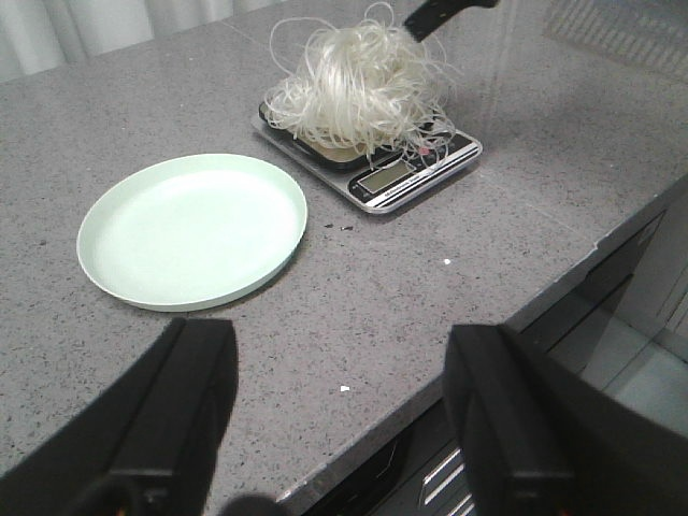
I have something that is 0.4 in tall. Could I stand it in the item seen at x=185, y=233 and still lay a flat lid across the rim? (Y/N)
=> Y.
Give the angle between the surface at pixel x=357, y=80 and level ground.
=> Approx. 40°.
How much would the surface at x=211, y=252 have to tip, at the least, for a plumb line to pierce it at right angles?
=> Approx. 1°.
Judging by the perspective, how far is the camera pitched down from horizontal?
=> Approx. 46°.
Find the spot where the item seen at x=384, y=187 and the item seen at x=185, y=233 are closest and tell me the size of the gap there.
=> Approx. 0.8 in.
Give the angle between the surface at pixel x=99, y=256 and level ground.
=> Approx. 30°.
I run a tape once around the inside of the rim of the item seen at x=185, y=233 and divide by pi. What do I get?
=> Approx. 6.9 in.
